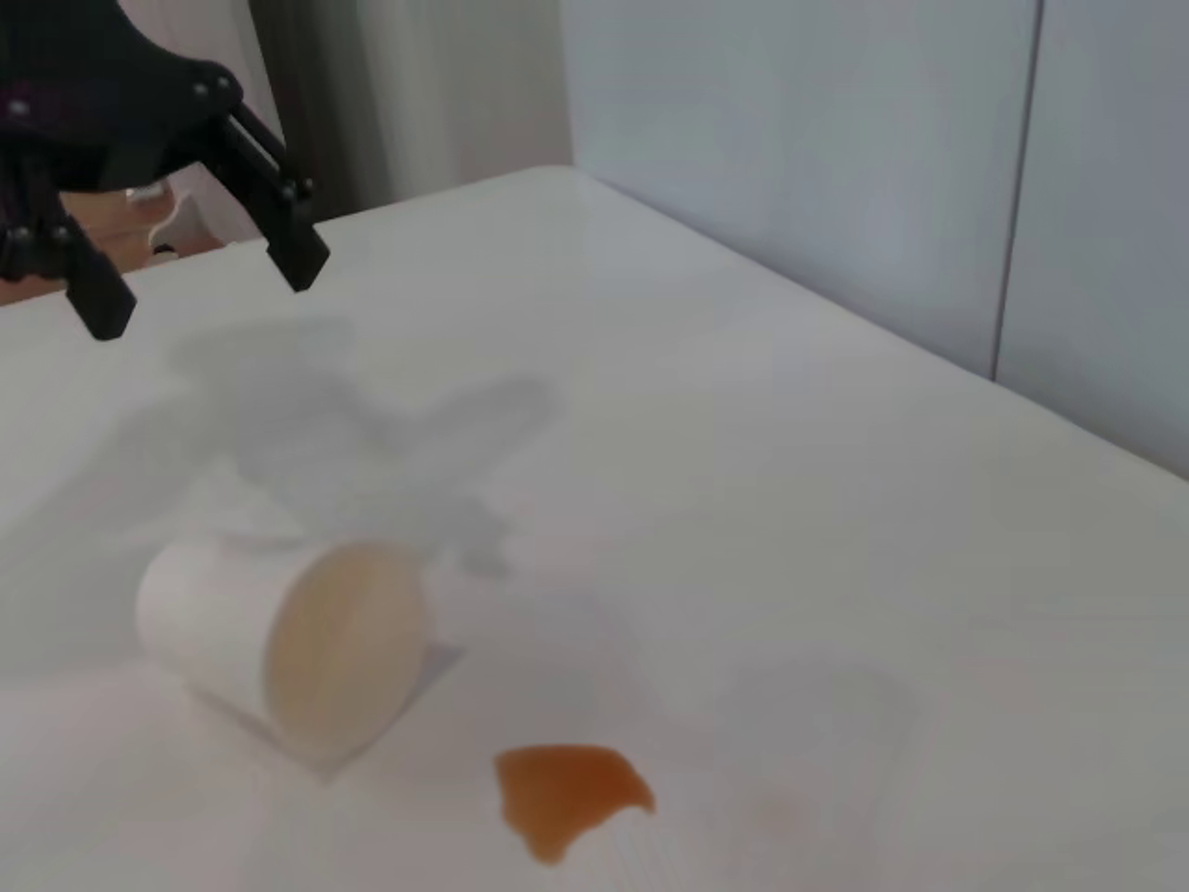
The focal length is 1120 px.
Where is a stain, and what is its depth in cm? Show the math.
Position in the image: (563, 790)
Edge pixels: (506, 821), (624, 758)
Size in pixels = sqrt((624 - 506)^2 + (821 - 758)^2) = 134 px
Actual size: about 4.5 cm
Depth = focal length * actual size / size in pixels = 1120 * 4.5 / 134 = 37.6 cm
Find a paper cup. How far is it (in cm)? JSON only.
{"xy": [300, 632], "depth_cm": 37.1}
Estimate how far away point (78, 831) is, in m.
0.372
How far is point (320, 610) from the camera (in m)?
0.377
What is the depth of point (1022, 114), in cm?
51.5
